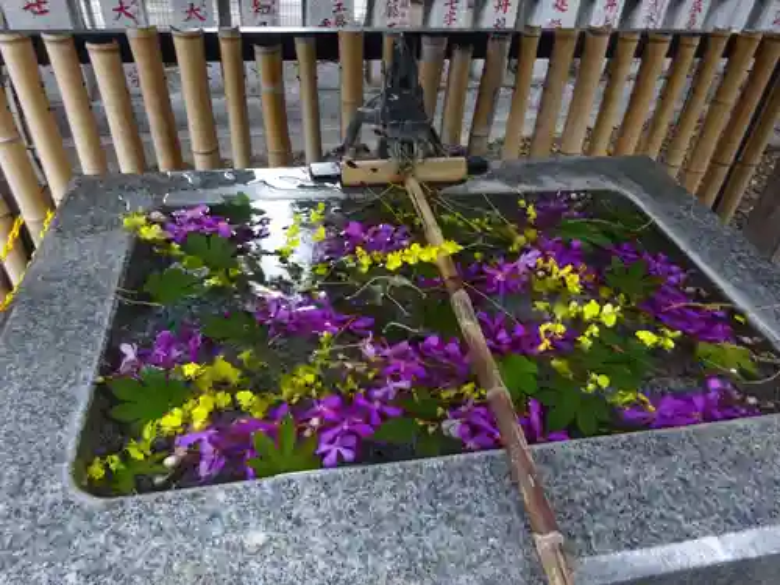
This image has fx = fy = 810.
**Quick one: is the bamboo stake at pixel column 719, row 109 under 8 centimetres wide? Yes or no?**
yes

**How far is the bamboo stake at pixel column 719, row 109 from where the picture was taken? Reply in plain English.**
The depth is 186 centimetres.

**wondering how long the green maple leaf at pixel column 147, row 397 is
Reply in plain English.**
Around 10 centimetres, longest side.

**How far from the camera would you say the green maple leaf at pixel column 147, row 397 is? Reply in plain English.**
I'd estimate 99 centimetres.

